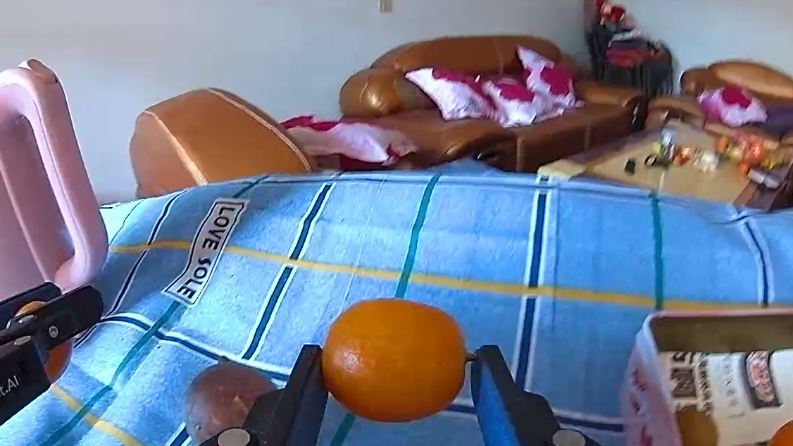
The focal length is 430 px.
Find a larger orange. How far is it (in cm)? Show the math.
Location: (393, 358)
Endpoints: (322, 360), (465, 360)
Apparent span = 465 − 322 = 143 px
Physical span ≈ 3.6 cm
Depth = focal length × physical span ÷ apparent span = 430 × 3.6 ÷ 143 = 10.8 cm
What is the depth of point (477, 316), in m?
0.242
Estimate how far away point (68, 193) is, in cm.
21.7
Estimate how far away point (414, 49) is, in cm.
239.6
